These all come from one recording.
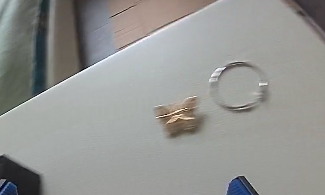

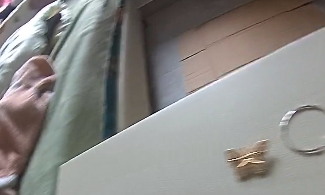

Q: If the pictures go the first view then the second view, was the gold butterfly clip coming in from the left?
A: yes
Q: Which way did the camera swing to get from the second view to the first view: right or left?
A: right
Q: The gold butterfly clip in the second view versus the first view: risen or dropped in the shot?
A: dropped
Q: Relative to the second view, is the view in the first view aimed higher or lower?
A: lower
